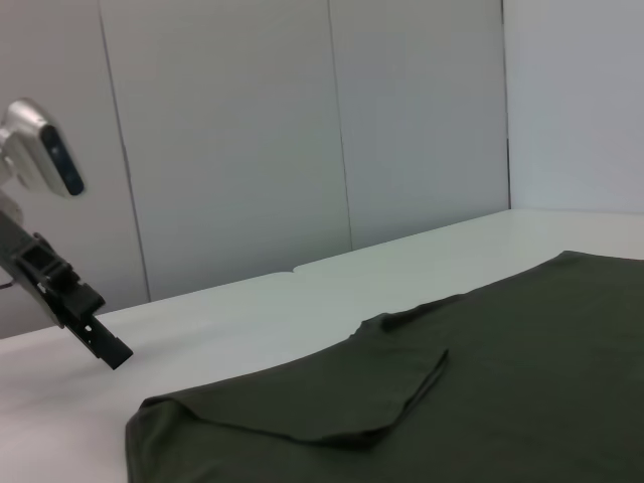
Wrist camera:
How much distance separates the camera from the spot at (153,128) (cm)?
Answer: roughly 99.0 centimetres
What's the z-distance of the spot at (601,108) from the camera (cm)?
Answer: roughly 114.6 centimetres
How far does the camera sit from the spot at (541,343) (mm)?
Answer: roughly 570 millimetres
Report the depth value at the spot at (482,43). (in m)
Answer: roughly 1.277 metres
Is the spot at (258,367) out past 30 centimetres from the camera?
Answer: yes
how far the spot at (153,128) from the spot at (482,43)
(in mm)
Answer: roughly 706 millimetres
